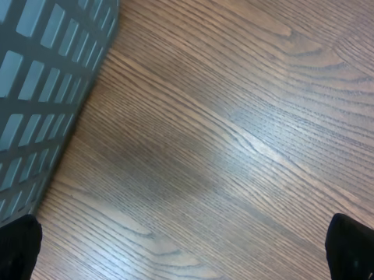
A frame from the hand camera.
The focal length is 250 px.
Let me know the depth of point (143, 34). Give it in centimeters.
The distance from the camera to point (143, 34) is 29.1 centimeters.
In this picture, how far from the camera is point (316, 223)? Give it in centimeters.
From where the picture was taken, point (316, 223) is about 29.8 centimeters away.
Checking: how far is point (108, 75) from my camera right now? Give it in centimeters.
In camera coordinates, point (108, 75) has a depth of 29.4 centimeters.
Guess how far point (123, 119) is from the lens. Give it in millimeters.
Point (123, 119) sits 297 millimeters from the camera.
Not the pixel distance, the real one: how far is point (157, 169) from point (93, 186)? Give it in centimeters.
Measured in 3D, the distance from point (157, 169) to point (93, 186) is 8.2 centimeters.
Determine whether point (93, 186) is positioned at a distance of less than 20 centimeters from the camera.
no
